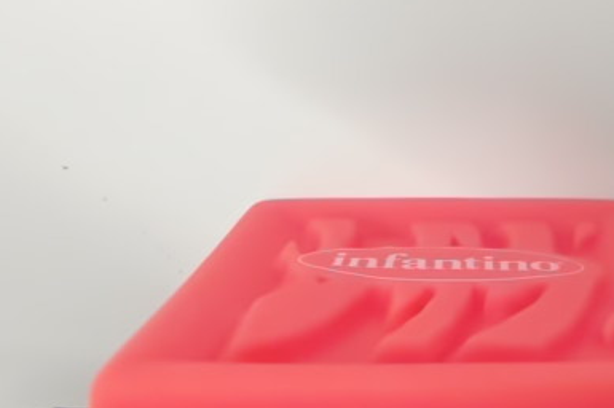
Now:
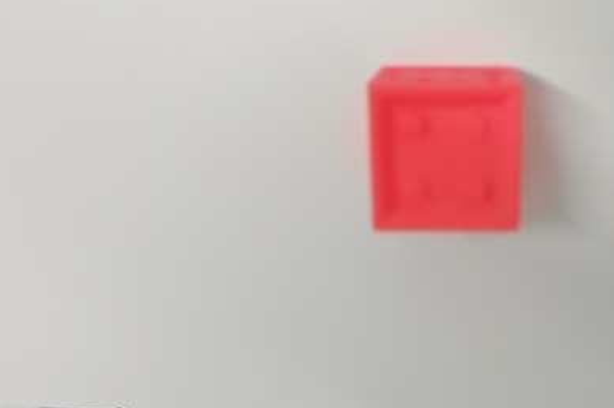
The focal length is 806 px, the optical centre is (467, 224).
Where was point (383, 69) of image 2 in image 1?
[245, 227]
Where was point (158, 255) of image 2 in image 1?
out of view
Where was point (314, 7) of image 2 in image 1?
[34, 28]
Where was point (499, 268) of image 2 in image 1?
out of view
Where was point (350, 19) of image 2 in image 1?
[147, 67]
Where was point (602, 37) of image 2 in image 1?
out of view
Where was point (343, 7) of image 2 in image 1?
[124, 28]
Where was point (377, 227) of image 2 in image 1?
out of view
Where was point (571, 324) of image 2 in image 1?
out of view
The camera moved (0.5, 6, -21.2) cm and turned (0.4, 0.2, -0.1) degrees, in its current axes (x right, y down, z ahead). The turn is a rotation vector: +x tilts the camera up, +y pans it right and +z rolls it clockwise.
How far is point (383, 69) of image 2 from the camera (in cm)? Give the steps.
In image 1: (245, 227)
Lens distortion: small
With the camera's turn undone = (245, 227) rotated by (-0.4, -0.2, 0.1) degrees = (242, 232)
Disparity in y = 232 − 69 = 163 px
Pixels from centre = 232 − 224 = 8 px
Depth = (focal length × move down − pixels from centre × move ahead) ÷ disparity = (806 × 6 − 8 × (-21.2)) ÷ 163 = (4836 − (-169.6)) ÷ 163 = 5005.6 ÷ 163 = 30.7 cm
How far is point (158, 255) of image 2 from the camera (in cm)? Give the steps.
In image 1: out of view, so can't triangulate
Depth ≈ 33.9 cm
